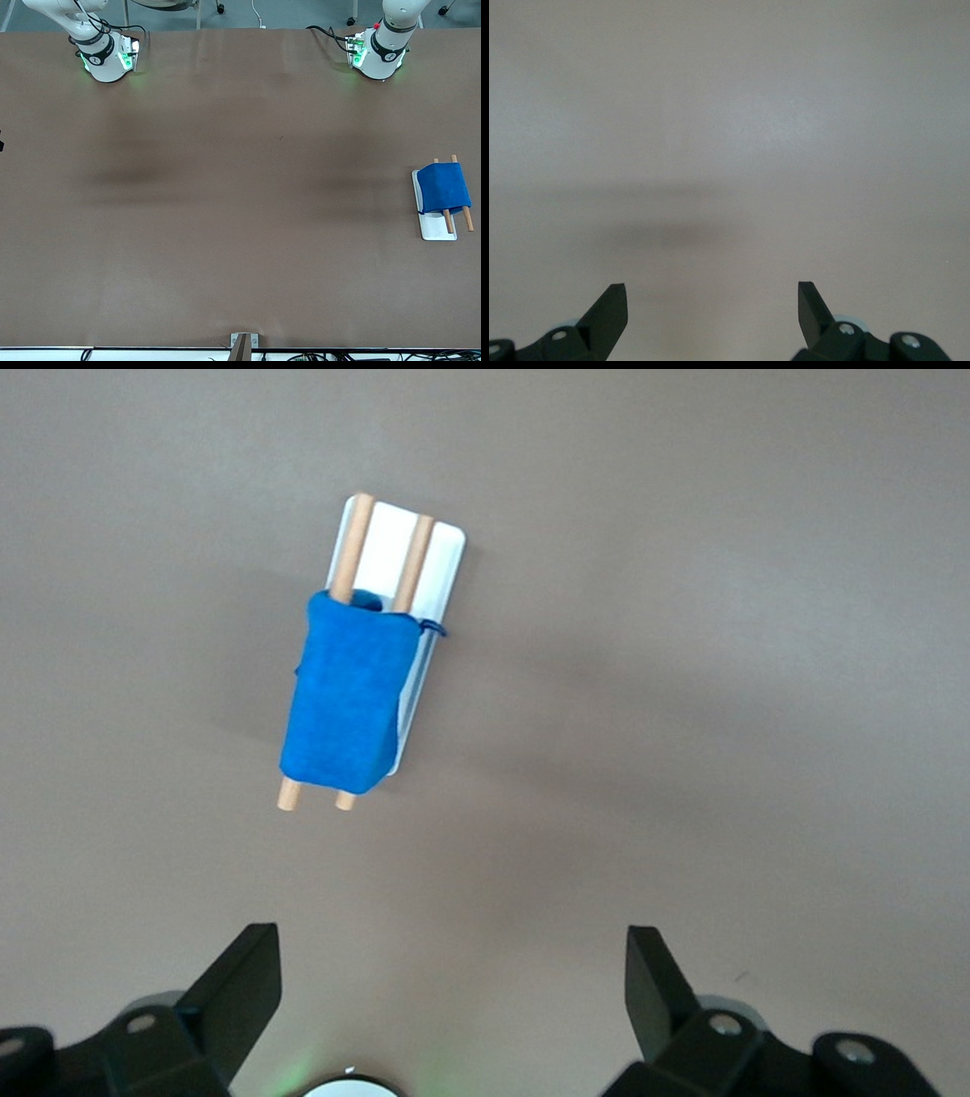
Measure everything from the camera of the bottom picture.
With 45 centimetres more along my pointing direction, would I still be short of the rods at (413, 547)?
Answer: No.
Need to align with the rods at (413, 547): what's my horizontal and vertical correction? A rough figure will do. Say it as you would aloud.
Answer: Left by five centimetres, then up by eighteen centimetres.
